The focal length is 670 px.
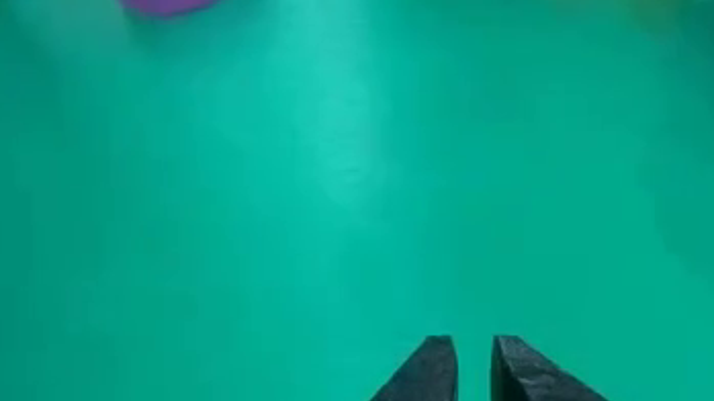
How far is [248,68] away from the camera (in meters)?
0.439

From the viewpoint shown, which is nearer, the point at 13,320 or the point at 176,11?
the point at 13,320

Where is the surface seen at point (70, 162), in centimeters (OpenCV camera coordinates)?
(-17.0, -2.2, 41.9)

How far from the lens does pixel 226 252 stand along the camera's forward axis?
0.348 m

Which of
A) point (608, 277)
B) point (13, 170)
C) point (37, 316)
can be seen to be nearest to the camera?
point (608, 277)

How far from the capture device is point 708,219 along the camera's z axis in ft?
0.965

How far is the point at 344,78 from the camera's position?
411 millimetres

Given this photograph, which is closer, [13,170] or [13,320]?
[13,320]

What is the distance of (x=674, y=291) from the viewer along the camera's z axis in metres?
0.276

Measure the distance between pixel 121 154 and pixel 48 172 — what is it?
1.84 inches

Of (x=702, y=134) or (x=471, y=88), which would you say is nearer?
(x=702, y=134)

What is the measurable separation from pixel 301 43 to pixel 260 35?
0.109ft

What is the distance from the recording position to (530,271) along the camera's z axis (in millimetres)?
299

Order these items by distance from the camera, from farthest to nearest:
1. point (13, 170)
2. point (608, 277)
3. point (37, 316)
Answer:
1. point (13, 170)
2. point (37, 316)
3. point (608, 277)

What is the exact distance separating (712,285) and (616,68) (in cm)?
14.4

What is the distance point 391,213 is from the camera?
0.338 metres

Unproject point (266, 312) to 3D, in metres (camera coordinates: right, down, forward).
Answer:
(-0.042, 0.053, 0.319)

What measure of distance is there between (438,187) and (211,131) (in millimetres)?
147

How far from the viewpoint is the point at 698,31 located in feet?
1.216

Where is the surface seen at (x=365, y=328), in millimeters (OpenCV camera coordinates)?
(4, 58, 301)

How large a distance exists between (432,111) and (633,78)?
0.366ft

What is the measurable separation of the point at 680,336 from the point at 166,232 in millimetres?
260

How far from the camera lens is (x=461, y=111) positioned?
372mm
